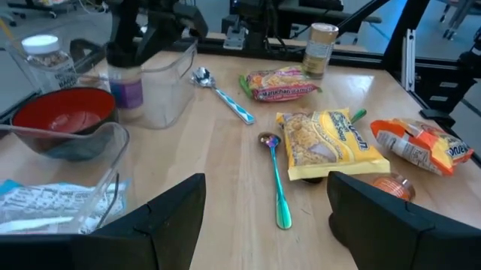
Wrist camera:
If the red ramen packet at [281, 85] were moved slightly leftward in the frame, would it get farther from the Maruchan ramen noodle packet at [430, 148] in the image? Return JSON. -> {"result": "yes"}
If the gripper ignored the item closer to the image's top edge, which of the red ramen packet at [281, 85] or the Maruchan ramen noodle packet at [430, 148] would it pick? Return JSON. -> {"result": "the Maruchan ramen noodle packet"}
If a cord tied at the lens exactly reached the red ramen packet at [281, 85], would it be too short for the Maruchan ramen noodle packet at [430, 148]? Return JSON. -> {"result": "no"}
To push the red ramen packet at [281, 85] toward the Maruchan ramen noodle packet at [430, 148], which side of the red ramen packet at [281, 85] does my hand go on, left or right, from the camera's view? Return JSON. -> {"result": "left"}
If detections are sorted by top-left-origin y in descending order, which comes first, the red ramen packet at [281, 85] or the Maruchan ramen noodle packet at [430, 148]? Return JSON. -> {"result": "the Maruchan ramen noodle packet"}
